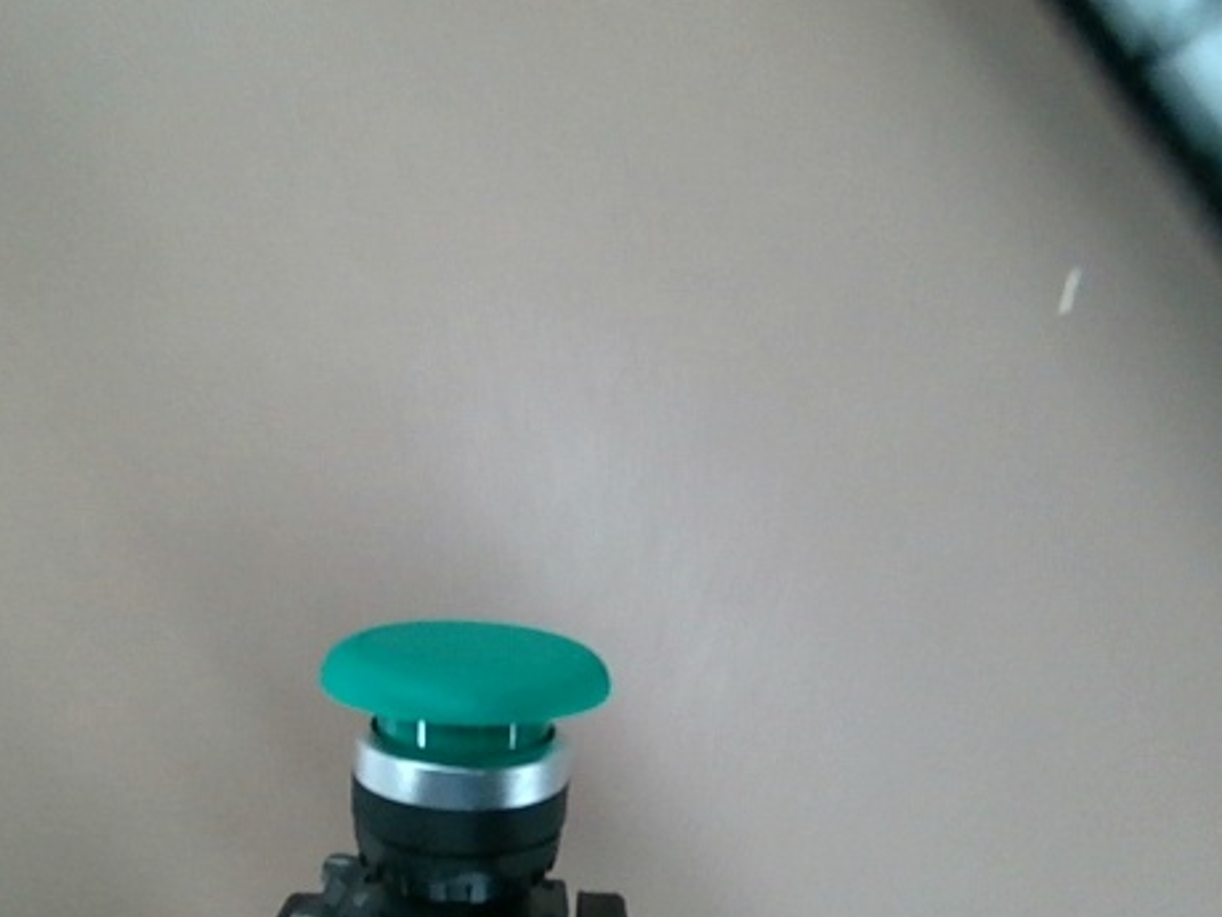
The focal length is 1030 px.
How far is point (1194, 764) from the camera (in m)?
0.394
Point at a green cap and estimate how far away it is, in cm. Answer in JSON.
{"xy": [458, 692], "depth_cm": 12.5}
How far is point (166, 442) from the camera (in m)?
0.411
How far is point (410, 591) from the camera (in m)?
0.407
